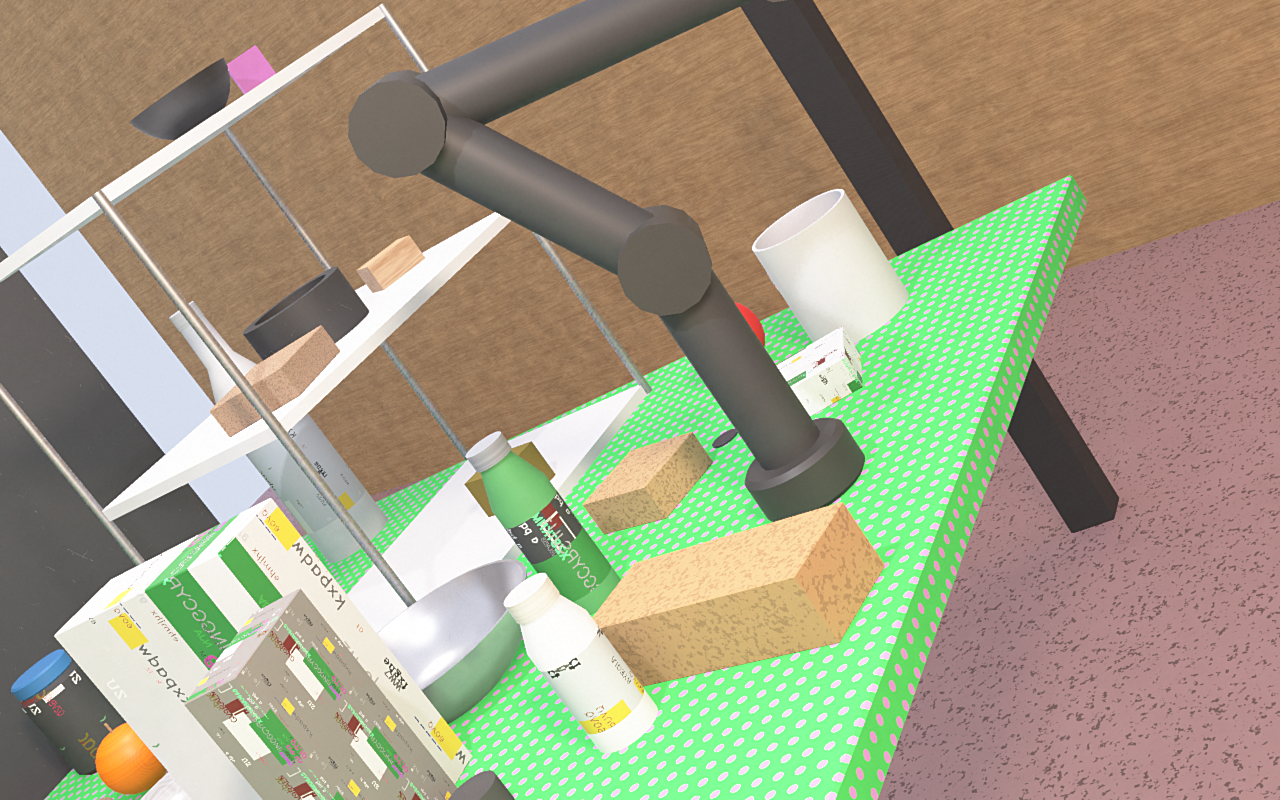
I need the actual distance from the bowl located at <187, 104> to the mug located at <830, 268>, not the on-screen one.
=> ~0.53 m
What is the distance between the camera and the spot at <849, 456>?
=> ~1.11 m
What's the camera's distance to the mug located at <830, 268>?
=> ~1.34 m
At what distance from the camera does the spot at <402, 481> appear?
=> ~5.98 m
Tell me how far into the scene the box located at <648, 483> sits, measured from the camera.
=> ~1.26 m
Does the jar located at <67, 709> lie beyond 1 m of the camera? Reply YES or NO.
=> YES
